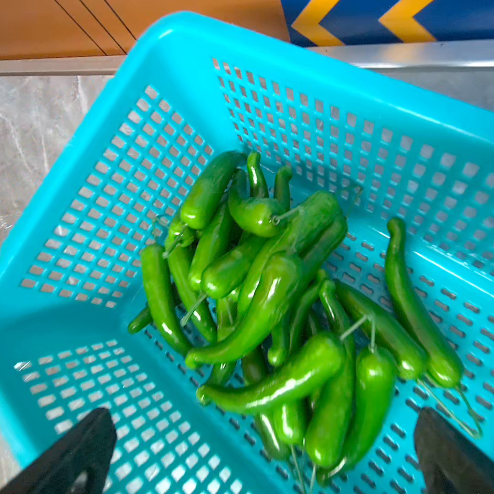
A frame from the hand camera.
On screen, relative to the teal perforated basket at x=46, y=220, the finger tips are lower.
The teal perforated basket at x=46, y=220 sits 0.21 meters from the gripper's fingertips.
